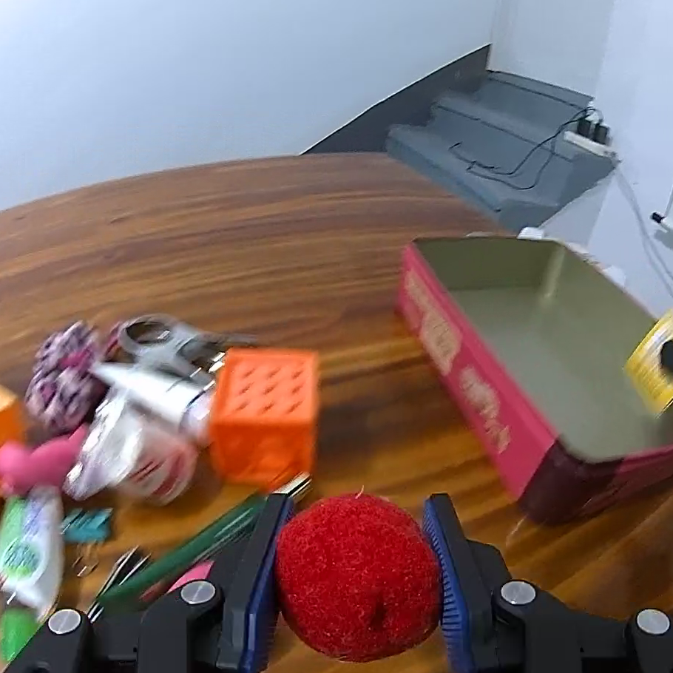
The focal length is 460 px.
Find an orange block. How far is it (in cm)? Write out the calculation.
Pixel: (263, 421)
Edges: (210, 414), (317, 422)
Size in pixels = sqrt((317 - 210)^2 + (422 - 414)^2) = 107 px
Actual size ≈ 5.2 cm
Distance = focal length * actual size / size in pixels = 460 * 5.2 / 107 = 22.4 cm
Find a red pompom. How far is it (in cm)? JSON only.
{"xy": [358, 574], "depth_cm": 8.3}
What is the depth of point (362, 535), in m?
0.089
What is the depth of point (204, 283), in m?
0.391
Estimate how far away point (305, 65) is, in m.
1.493
